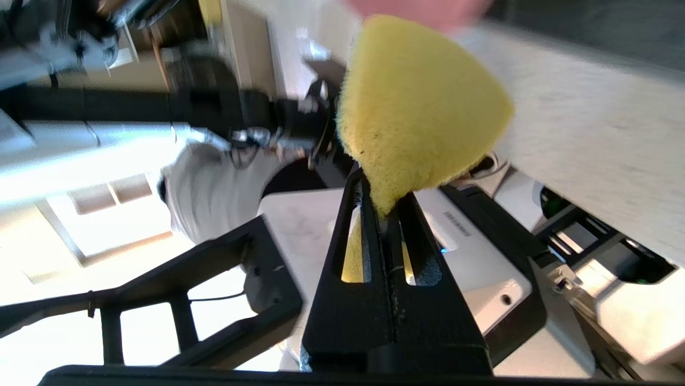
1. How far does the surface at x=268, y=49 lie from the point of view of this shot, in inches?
49.5
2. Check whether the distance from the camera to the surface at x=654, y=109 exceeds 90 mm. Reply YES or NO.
YES
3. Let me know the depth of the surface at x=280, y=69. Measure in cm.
131.7
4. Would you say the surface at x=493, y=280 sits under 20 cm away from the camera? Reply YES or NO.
NO
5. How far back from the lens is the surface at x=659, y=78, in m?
0.198
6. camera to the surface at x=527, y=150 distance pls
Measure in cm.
28.1
